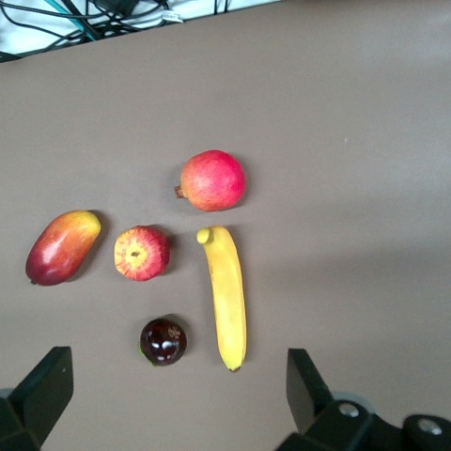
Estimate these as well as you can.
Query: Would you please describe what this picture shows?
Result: A mango, an apple, a pomegranate, a banana and a dark round fruit lie on a grey surface, with black gripper fingers at the bottom and cables at the top.
Query: How wide must the gripper open to fit around the pinkish-red round fruit seen at 212,180, in centimeters?
Result: 7.7 cm.
Query: Between the red-and-yellow apple seen at 141,253 and the red-and-yellow mango seen at 62,246, how far is it, in centimeters?
Result: 10.7 cm.
Query: How about the dark fruit seen at 163,340, does it exceed 4 cm across? (yes/no)
Result: Yes.
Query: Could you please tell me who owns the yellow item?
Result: I'm afraid I can't tell who owns it from a photo.
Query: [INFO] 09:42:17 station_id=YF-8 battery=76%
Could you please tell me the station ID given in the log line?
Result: The station ID in the log line is YF-8.
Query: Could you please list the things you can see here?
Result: Five fruits, a grey surface, cables, gripper fingers
